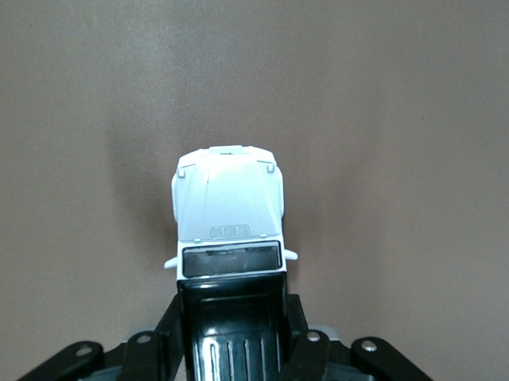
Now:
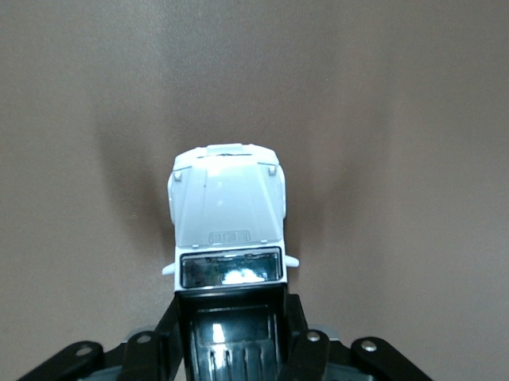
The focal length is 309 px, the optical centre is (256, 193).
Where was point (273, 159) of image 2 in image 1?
moved
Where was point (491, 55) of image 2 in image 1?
[483, 331]
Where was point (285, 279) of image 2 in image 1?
moved
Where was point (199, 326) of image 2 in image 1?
moved
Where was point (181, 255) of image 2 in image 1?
moved
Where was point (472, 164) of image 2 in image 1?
out of view
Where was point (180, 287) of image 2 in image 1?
moved
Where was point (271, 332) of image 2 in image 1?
moved
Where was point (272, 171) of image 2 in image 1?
moved
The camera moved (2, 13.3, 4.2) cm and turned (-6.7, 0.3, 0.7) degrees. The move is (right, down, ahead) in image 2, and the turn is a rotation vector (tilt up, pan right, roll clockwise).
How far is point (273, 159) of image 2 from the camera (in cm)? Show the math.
Match in image 1: it moved, so can't triangulate
Depth ≈ 13.6 cm
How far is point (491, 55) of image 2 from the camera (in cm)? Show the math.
Match in image 1: (483, 331)
Lens distortion: small
With the camera's turn undone = (483, 331) rotated by (6.7, -0.3, -0.7) degrees = (472, 287)
Parallax in y = 287 - 55 = 232 px
Pixels from centre = 287 - 193 = 94 px
Depth = (focal length × move down - pixels from centre × move ahead) / parallax = (309 × 13.3 - 94 × 4.2) / 232 = (4109.7 - 394.8) / 232 = 3714.9 / 232 = 16.0 cm
